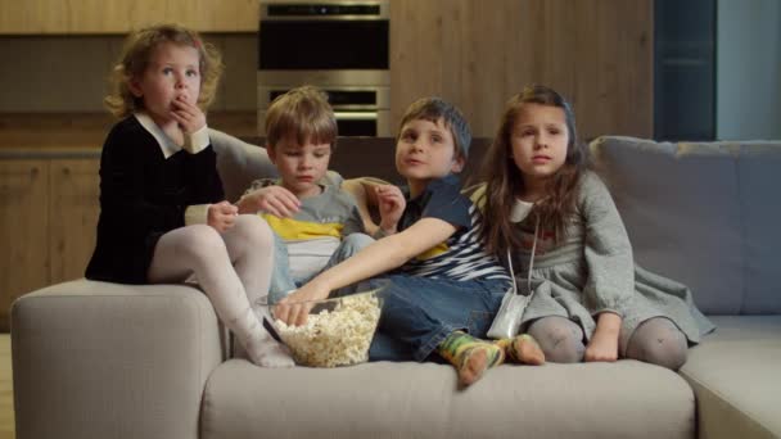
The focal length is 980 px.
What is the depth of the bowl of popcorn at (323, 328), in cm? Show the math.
Edges: (270, 324), (381, 302)
True size ≈ 19.6 cm
Size in the image = √((381 − 270)² + (324 − 302)²) = 113 px
Distance from the camera = focal length × true size / size in the image = 980 × 19.6 / 113 = 170.0 cm
